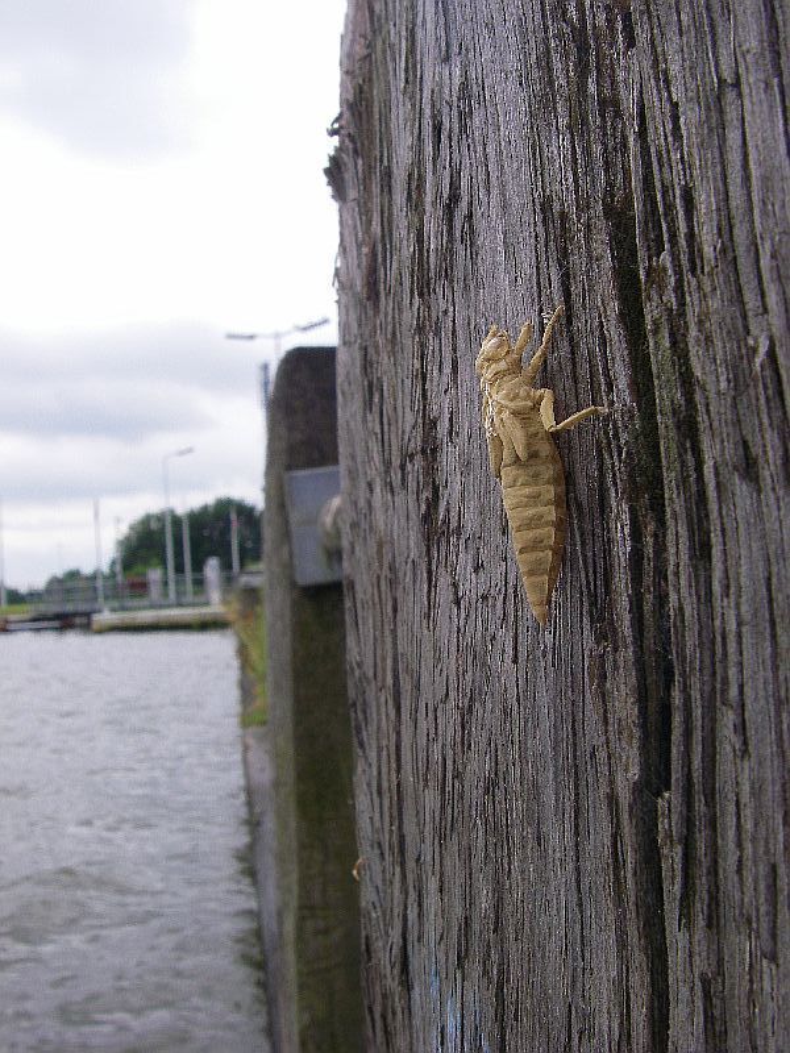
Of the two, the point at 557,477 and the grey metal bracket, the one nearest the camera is the point at 557,477.
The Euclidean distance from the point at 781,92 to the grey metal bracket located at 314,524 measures nine hundred eighty-two millimetres.
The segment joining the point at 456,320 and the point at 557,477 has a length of one hundred fifty-five millimetres.
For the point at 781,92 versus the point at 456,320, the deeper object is the point at 456,320.
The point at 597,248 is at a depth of eight hundred thirty-eight millimetres.
